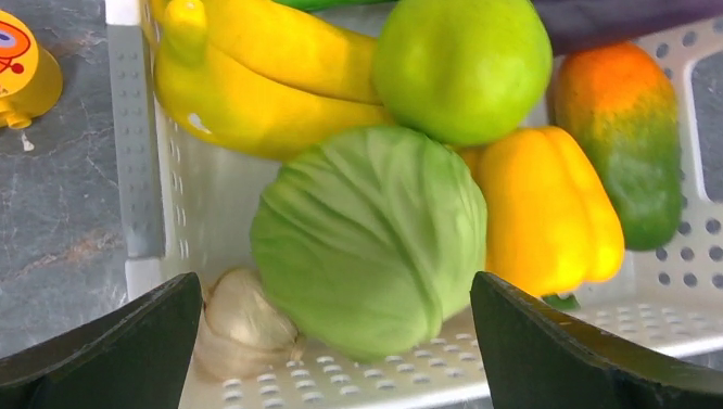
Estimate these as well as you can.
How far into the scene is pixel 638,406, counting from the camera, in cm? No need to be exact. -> 7 cm
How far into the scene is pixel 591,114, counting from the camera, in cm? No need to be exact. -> 25 cm
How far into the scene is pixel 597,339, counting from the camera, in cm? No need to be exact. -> 9 cm
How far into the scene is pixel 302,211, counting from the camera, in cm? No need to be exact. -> 17 cm
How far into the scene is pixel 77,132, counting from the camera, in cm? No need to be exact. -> 22 cm
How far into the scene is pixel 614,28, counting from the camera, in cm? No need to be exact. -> 23 cm
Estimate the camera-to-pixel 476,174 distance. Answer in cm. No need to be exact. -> 22 cm
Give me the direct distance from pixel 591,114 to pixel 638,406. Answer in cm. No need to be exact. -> 22 cm
